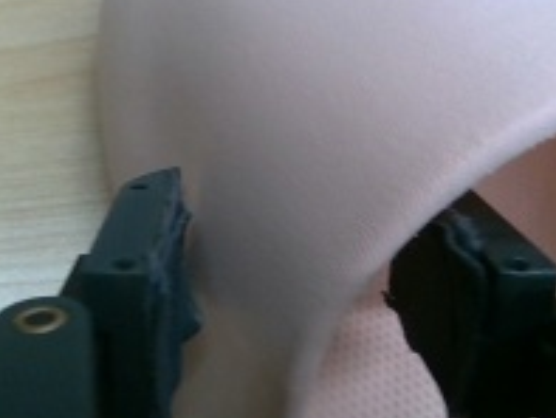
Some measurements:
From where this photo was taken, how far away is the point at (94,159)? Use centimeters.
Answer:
approximately 14.1 centimeters
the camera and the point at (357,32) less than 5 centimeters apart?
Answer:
no
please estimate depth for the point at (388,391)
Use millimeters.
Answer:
approximately 123 millimeters
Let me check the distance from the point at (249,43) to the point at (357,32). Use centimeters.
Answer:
approximately 1.6 centimeters
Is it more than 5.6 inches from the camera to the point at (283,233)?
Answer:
no
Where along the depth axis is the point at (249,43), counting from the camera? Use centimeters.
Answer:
approximately 9.2 centimeters
